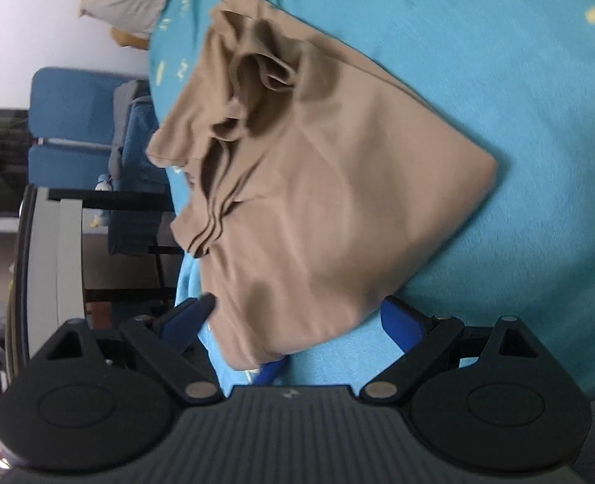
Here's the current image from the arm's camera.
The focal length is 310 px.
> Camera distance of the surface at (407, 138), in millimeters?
Approx. 143 millimeters
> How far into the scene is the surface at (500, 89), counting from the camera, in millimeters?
Approx. 114 millimeters
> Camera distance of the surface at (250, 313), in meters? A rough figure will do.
Approx. 0.22 meters
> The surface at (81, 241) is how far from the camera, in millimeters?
Approx. 704 millimeters
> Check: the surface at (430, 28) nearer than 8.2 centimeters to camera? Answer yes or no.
No
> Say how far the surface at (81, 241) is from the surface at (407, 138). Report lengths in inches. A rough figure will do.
Approx. 34 inches
